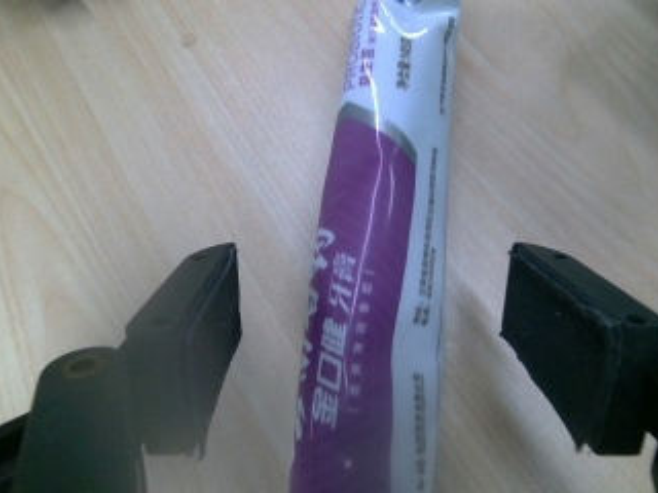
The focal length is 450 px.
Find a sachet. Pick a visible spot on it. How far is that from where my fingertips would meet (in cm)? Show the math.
Where the fingertips would meet: at (367, 272), depth ≈ 11.2 cm
Sachet: at (375, 268), depth ≈ 10.0 cm
Forward = object depth - fingertip depth = 10.0 - 11.2 = -1.2 cm
Right of the fingertips ≈ 0.1 cm
Down from the fingertips ≈ -0.2 cm
Total distance = √(forward² + right² + down²) = √((-1.2)² + 0.1² + (-0.2)²) = 1.2 cm
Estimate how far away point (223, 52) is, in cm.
16.0
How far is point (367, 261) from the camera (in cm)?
10.0
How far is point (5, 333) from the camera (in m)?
0.133
